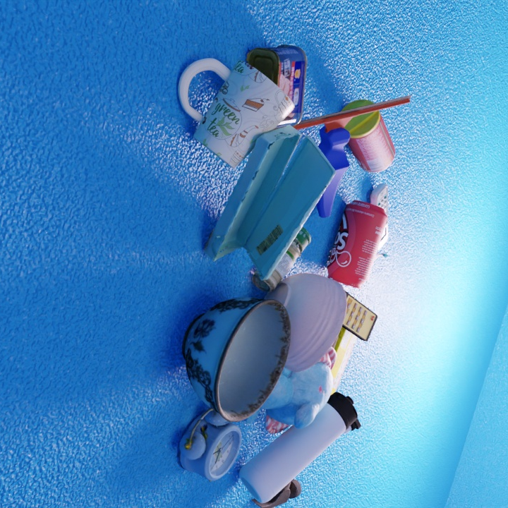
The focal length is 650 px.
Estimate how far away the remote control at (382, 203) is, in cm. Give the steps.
Edge pixels: (377, 184), (379, 251)
Actual size across the view ~ 12.7 cm
Size in the image = sqrt((379 - 377)**2 + (251 - 184)**2) = 67 px
Depth = focal length * actual size / size in the image = 650 * 12.7 / 67 = 123.2 cm
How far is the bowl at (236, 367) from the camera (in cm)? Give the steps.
Edge pixels: (236, 298), (236, 421)
Actual size across the view ~ 15.8 cm
Size in the image = 421 - 298 = 123 px
Depth = focal length * actual size / size in the image = 650 * 15.8 / 123 = 83.5 cm
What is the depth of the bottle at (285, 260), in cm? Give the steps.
Edge pixels: (256, 287), (311, 237)
Actual size across the view ~ 10.7 cm
Size in the image = sqrt((311 - 256)**2 + (287 - 237)**2) = 74 px
Depth = focal length * actual size / size in the image = 650 * 10.7 / 74 = 94.0 cm
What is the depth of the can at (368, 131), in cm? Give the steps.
Edge pixels: (353, 100), (382, 171)
Actual size across the view ~ 12.2 cm
Size in the image = sqrt((382 - 353)**2 + (171 - 100)**2) = 77 px
Depth = focal length * actual size / size in the image = 650 * 12.2 / 77 = 103.0 cm
